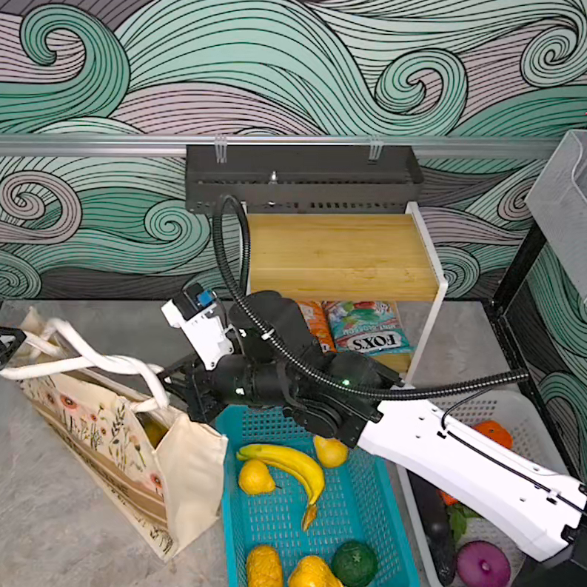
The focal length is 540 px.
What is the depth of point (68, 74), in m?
0.90
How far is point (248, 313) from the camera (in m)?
0.49
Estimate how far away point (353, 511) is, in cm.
91.1
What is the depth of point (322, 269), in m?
0.82
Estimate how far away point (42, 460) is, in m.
0.99
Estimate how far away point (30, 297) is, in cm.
126.7
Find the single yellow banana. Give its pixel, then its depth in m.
(294, 463), 0.913 m
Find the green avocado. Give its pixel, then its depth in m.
(354, 564), 0.807 m
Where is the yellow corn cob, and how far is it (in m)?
(265, 575), 0.799 m
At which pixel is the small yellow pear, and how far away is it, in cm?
(255, 476), 90.9 cm
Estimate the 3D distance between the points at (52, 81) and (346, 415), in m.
0.77
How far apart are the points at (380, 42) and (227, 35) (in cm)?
24.1
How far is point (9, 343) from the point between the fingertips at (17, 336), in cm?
3.6
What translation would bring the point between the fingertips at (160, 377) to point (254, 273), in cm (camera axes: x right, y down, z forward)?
12.8, -14.9, 13.1
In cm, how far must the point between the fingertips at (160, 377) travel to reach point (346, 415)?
27.2
